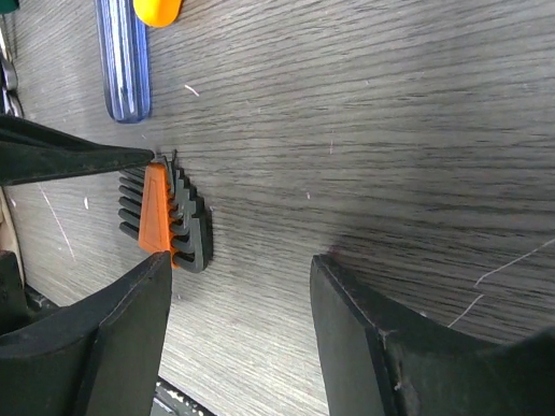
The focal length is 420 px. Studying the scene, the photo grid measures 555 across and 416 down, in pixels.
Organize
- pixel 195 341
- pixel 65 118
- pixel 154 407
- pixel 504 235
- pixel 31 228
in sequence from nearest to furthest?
pixel 504 235 → pixel 195 341 → pixel 65 118 → pixel 154 407 → pixel 31 228

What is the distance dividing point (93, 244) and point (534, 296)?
271 millimetres

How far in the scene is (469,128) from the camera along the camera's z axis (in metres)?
0.11

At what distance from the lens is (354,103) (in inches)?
4.98

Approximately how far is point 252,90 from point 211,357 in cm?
14.3

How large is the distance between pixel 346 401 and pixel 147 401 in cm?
5.3

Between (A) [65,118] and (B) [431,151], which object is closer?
(B) [431,151]

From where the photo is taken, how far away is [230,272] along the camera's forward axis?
7.48 inches

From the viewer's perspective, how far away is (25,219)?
1.303 feet

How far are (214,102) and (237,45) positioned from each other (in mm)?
25

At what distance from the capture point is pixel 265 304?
179 millimetres

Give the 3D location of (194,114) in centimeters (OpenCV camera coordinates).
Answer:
(-3.6, -4.0, 17.8)

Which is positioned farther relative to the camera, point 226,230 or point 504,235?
point 226,230

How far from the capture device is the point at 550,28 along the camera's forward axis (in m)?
0.09

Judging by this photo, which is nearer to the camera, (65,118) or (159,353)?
(159,353)

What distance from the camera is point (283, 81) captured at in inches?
5.59

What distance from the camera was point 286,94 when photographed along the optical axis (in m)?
0.14

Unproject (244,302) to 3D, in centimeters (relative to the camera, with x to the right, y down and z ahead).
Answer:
(-1.5, 4.2, 18.9)

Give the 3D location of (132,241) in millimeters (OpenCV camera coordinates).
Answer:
(-87, 20, 249)

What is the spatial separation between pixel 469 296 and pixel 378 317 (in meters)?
0.04

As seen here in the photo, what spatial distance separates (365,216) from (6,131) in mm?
156

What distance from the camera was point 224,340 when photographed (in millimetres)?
209

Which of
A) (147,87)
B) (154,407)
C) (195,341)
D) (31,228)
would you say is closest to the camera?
(147,87)
